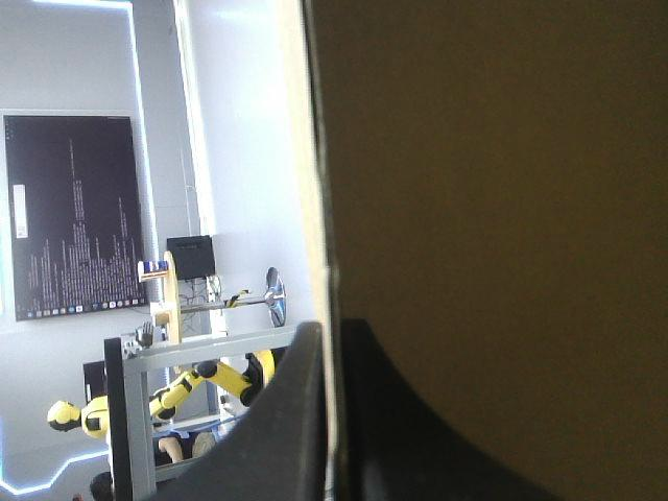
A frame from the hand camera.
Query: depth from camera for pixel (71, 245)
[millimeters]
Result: 4771 mm
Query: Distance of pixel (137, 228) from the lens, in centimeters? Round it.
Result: 500 cm
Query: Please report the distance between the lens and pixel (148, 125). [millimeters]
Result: 5092 mm
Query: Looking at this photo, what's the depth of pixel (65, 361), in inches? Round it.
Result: 184 in
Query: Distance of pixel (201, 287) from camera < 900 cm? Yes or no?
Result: yes
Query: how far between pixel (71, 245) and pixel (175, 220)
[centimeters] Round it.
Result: 94 cm
